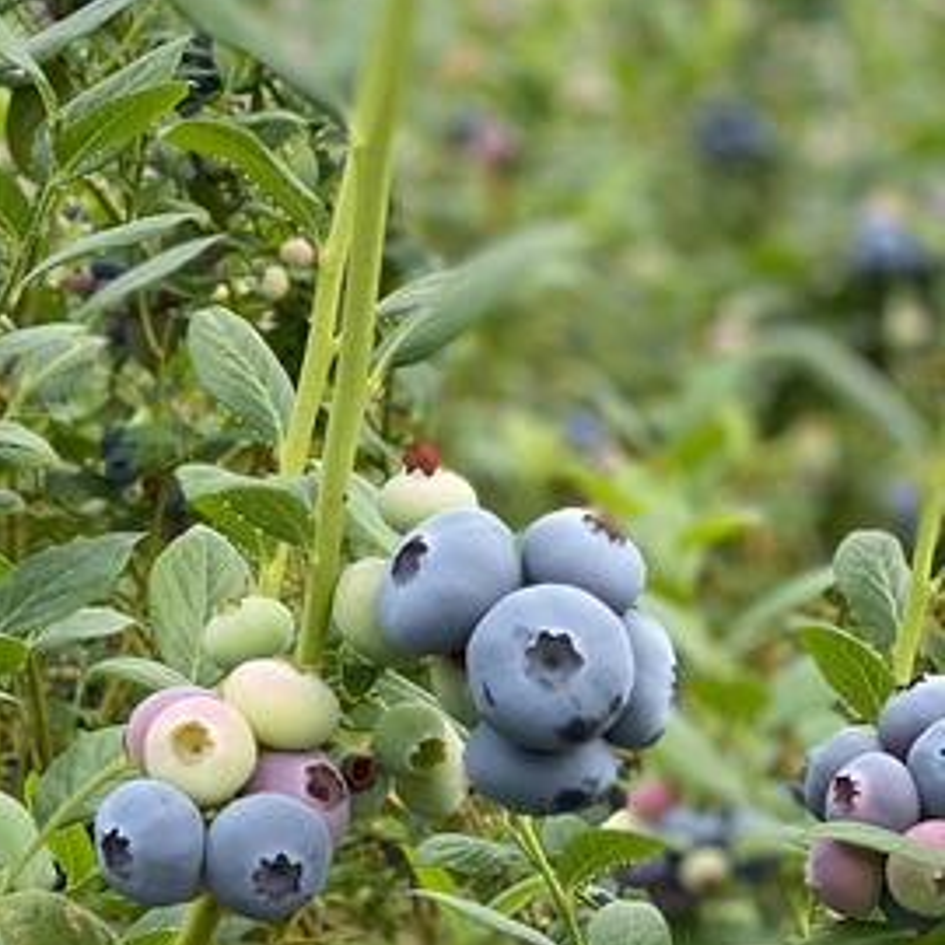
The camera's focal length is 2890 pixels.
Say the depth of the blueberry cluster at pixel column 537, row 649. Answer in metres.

0.323 metres.

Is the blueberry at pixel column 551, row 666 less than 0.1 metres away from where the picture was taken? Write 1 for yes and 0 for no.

0

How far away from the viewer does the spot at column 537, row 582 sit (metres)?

0.334 metres.

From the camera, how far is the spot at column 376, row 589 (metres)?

0.336 metres.

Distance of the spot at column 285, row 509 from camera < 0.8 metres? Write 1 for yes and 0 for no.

1

